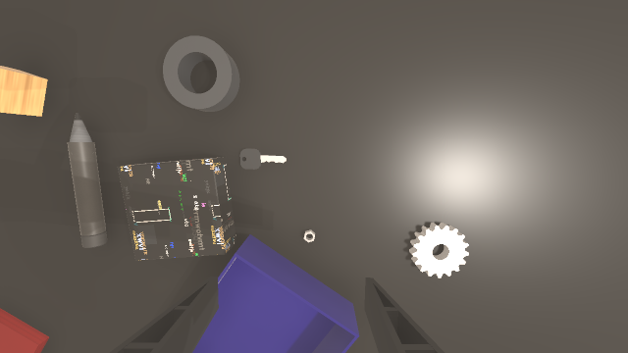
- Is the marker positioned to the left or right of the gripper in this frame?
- left
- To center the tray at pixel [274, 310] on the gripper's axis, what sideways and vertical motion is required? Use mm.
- 27 mm left, then 82 mm down
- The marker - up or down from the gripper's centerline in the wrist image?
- up
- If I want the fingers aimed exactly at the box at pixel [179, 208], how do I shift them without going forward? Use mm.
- 100 mm left, then 28 mm up
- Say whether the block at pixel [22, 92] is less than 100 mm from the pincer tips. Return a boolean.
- false
